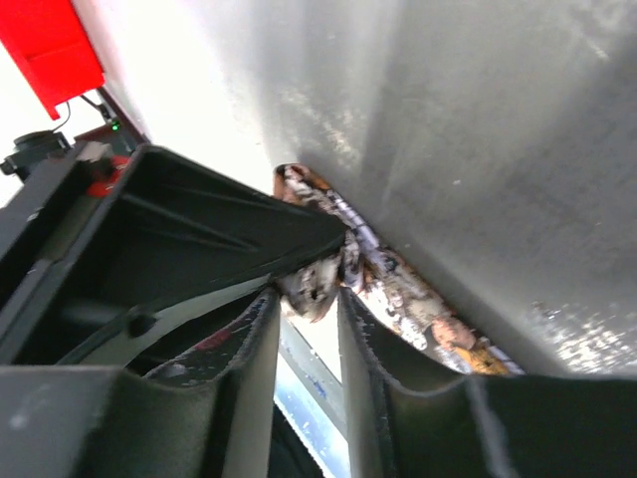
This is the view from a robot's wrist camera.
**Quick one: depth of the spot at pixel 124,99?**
Roughly 17.4 inches

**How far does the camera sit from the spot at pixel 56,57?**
Roughly 16.4 inches

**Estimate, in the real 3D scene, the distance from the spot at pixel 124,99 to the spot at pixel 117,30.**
Roughly 5.8 inches

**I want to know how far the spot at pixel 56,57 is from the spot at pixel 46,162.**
Roughly 15.4 inches

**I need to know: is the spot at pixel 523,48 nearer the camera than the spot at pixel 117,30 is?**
Yep

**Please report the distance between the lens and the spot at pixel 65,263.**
Roughly 4.3 inches

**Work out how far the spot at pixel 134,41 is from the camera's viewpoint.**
Roughly 11.2 inches

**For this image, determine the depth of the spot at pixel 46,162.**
Roughly 5.0 inches

